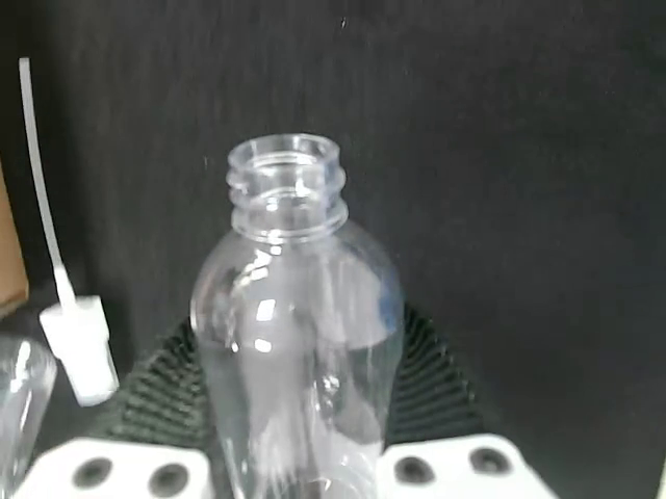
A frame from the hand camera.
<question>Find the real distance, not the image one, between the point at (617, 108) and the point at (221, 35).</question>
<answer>About 6.4 inches</answer>
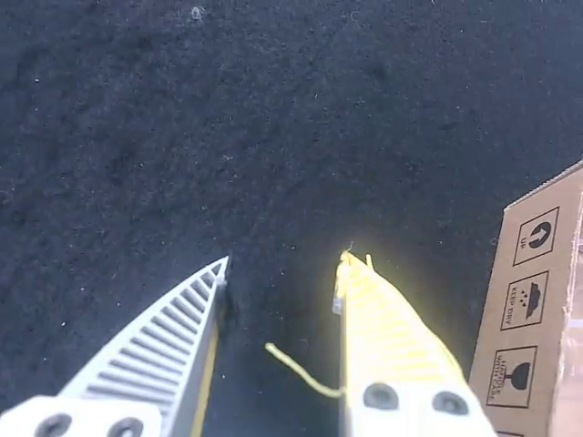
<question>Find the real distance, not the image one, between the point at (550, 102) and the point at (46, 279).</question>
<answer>About 10.8 inches</answer>
